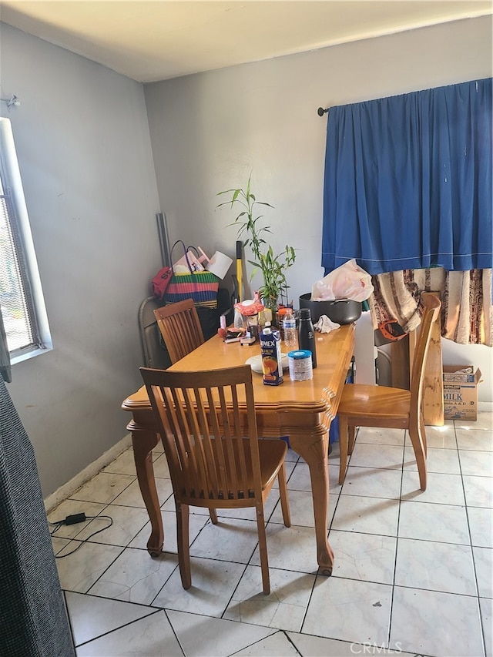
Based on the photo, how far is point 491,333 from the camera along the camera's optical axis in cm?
291

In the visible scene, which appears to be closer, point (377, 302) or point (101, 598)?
point (101, 598)

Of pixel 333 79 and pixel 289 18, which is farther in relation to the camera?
pixel 333 79

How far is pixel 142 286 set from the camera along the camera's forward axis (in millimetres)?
3332

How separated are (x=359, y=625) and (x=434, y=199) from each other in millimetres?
2304

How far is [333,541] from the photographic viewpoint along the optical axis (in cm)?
204

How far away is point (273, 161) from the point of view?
320 centimetres

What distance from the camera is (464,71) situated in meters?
2.70

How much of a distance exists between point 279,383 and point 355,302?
1075 millimetres

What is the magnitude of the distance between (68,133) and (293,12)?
139 cm

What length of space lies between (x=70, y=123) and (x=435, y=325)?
8.25 ft

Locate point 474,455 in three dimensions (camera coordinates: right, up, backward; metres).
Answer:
(1.29, -0.72, -2.62)

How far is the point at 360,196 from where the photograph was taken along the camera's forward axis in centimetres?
291

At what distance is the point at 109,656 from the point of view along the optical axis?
1.59m

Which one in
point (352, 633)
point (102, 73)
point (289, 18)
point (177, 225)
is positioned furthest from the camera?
point (177, 225)

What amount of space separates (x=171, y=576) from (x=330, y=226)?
7.33 feet

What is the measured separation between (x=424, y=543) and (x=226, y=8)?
2665 mm

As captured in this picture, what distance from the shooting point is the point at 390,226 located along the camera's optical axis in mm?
2908

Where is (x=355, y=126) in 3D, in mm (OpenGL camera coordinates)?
(678, 1255, -2873)

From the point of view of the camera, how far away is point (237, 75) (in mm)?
3156

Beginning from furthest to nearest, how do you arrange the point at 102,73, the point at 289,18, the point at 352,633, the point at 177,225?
the point at 177,225 → the point at 102,73 → the point at 289,18 → the point at 352,633

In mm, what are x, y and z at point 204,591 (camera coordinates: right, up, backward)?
(-166, -1041, -1831)

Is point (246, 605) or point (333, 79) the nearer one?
point (246, 605)
